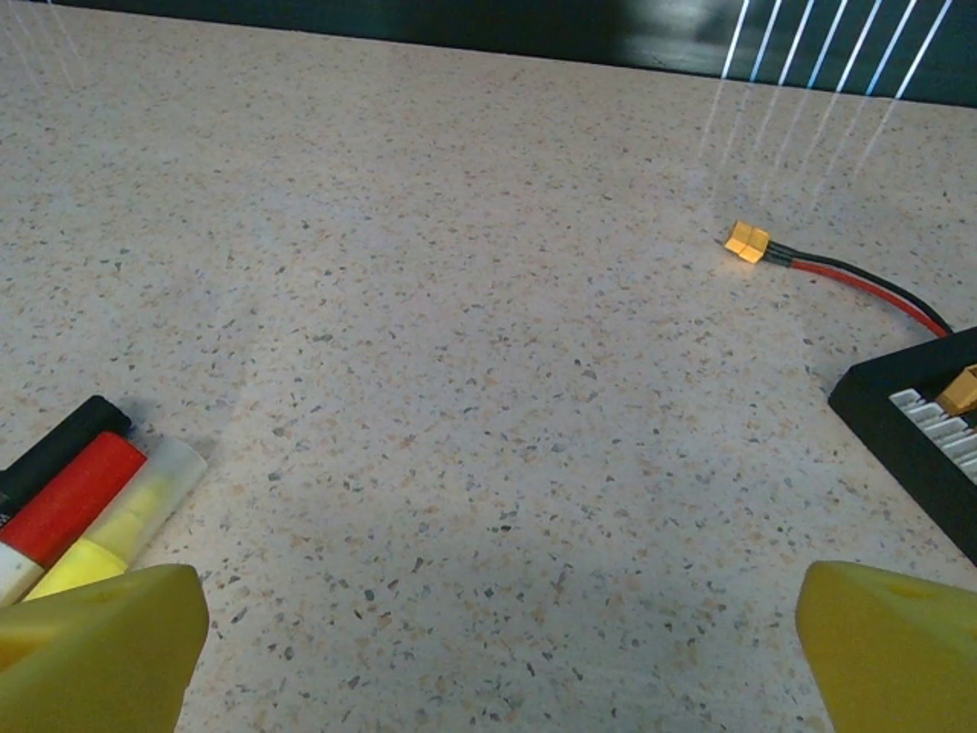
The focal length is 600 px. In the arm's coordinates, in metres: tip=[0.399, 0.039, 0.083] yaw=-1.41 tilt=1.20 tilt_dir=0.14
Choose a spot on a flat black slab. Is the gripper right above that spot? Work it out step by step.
Flat black slab: at (893, 425)
Spot straight below the gripper: (485, 713)
Error right in the picture ≈ 0.129 m
Error up in the picture ≈ 0.079 m
Picture right, in the arm's axes = (cos(yaw), sin(yaw)) = (cos(-1.41), sin(-1.41)) = (0.160, -0.987)
Picture up, in the arm's axes = (-sin(yaw), cos(yaw)) = (0.987, 0.160)
Move = error right · picture right + error up · picture up = 0.129 · (0.160, -0.987) + 0.079 · (0.987, 0.160) = (0.099, -0.115) m
New position = tip + move = (0.399, 0.039) + (0.099, -0.115) = (0.498, -0.076) m
Distance to move = √(0.099² + (-0.115)²) = 0.152 m
Lined up (within 0.02 m)? 0.152 ≥ 0.02, so no
